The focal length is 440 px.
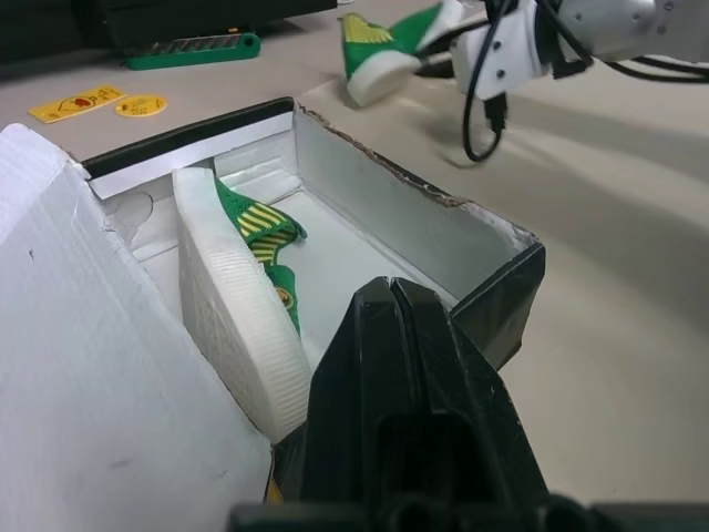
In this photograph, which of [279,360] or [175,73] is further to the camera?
[175,73]

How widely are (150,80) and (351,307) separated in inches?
17.54

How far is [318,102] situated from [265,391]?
0.327 metres

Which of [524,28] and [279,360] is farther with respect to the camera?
[524,28]

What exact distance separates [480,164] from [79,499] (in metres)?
0.309

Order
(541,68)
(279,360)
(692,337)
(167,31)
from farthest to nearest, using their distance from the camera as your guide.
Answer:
1. (167,31)
2. (541,68)
3. (692,337)
4. (279,360)

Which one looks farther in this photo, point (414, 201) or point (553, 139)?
point (553, 139)

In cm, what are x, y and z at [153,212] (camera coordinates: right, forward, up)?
(-10.9, 23.7, 3.1)

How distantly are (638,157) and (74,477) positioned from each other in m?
0.408

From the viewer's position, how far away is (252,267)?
17.2cm

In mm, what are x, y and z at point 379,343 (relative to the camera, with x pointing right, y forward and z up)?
(4, 68, -12)

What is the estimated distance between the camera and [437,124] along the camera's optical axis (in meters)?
0.376

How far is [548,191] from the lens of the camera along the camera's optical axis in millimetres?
309

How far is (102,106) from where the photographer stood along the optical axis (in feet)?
1.256

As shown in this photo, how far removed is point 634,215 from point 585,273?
7.6 cm

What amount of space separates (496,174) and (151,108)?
0.987 feet

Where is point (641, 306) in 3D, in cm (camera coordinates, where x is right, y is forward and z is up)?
(15.6, 23.4, -2.1)

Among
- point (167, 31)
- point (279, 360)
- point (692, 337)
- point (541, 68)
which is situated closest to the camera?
point (279, 360)

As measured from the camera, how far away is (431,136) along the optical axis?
0.361 m

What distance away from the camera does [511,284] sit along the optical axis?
16.0 cm

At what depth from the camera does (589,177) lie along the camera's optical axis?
32.2 cm

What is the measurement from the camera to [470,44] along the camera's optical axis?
0.283 m

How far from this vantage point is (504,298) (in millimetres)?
160
